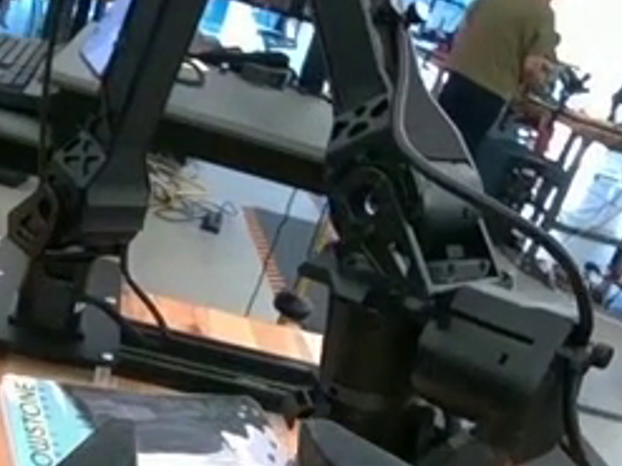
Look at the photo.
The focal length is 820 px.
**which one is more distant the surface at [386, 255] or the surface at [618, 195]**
The surface at [618, 195]

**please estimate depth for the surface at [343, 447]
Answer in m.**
0.098 m

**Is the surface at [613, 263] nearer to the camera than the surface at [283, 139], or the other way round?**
The surface at [283, 139]

